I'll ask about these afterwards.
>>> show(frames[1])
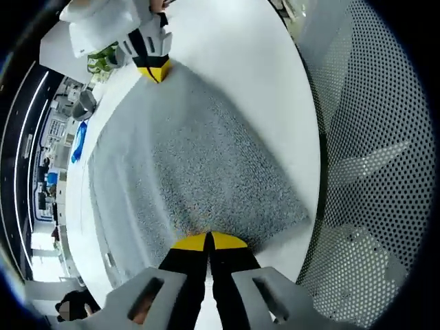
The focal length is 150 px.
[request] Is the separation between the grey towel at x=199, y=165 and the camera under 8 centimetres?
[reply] no
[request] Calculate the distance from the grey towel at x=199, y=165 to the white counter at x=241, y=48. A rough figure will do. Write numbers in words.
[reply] seventeen centimetres
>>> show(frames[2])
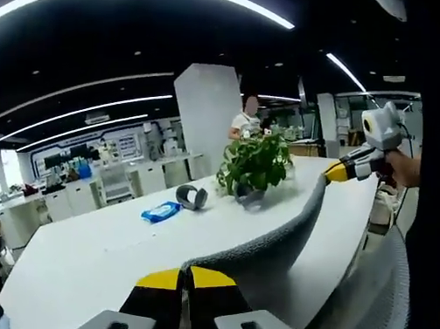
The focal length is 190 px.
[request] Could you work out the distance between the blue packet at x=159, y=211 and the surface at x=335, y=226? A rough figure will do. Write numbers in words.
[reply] seventy-four centimetres
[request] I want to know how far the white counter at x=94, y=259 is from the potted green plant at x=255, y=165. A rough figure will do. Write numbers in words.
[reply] seventy-six centimetres
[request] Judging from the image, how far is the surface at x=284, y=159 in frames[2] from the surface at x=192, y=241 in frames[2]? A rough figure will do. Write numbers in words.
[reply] fifty-eight centimetres
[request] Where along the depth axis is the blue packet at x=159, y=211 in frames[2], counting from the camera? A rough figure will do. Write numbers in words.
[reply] eighty centimetres
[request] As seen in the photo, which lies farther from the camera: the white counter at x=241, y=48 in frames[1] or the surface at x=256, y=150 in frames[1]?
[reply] the white counter at x=241, y=48 in frames[1]
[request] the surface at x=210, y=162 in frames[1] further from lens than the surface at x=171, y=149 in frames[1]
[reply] no
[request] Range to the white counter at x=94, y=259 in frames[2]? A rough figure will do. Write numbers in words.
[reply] forty-six centimetres
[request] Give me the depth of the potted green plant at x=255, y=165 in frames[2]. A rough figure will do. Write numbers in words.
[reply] eighty-three centimetres
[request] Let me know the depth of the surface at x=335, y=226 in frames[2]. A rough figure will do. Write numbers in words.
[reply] fifty-two centimetres
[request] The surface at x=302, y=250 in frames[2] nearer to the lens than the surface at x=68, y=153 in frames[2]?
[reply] yes
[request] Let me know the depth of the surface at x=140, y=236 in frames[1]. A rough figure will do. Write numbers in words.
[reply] fifteen centimetres
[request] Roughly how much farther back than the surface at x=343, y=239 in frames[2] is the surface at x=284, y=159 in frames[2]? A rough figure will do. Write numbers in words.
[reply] forty-three centimetres
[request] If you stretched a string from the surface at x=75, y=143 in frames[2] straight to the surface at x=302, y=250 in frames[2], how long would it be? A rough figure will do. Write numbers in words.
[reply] six hundred twenty-one centimetres
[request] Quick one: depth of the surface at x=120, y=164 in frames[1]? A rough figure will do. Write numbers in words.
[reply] nineteen centimetres
